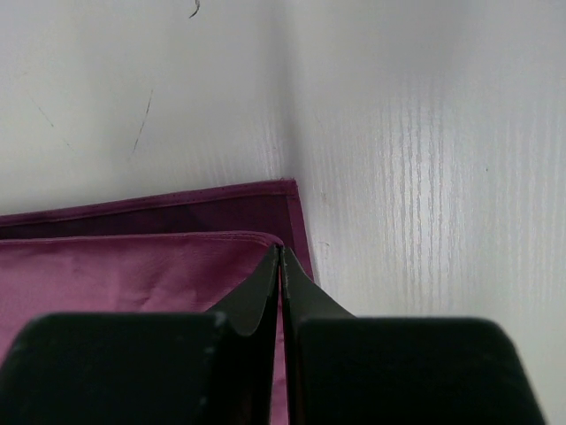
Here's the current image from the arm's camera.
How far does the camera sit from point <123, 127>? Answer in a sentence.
Point <123, 127> lies at roughly 7.8in from the camera.
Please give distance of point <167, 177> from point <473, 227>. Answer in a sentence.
The estimated distance from point <473, 227> to point <167, 177> is 6.9in.
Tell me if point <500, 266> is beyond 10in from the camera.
No.
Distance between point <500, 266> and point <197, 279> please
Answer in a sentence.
A string stretched from point <500, 266> to point <197, 279> would measure 7.0in.
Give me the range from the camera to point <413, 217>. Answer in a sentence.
The scene depth at point <413, 217> is 7.6in.
